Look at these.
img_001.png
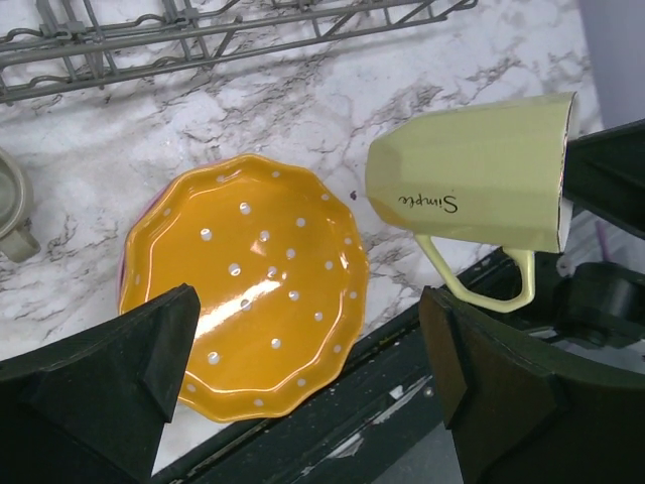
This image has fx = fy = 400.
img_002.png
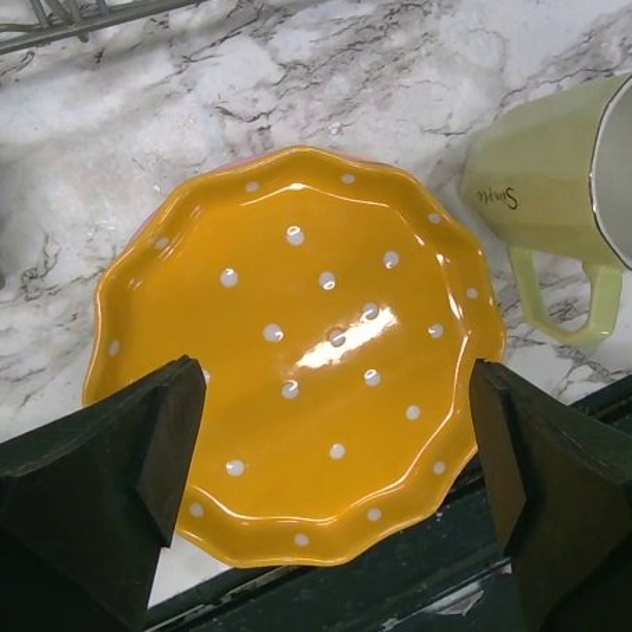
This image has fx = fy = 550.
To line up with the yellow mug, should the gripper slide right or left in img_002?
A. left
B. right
B
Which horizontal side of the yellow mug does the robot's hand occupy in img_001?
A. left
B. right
A
